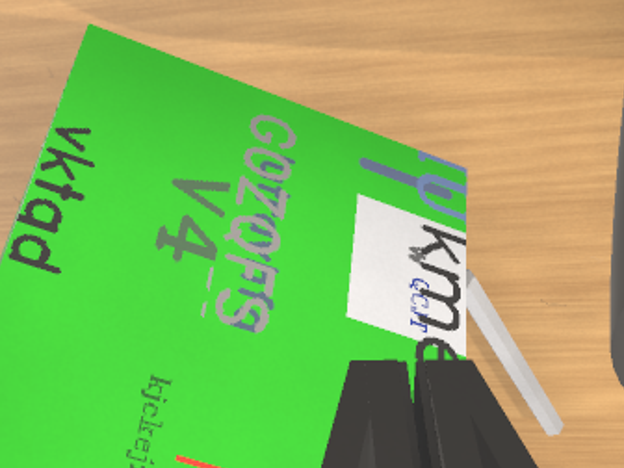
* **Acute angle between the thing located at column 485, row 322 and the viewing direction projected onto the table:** 30 deg
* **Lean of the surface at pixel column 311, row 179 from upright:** 0 deg
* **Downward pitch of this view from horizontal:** 36 deg
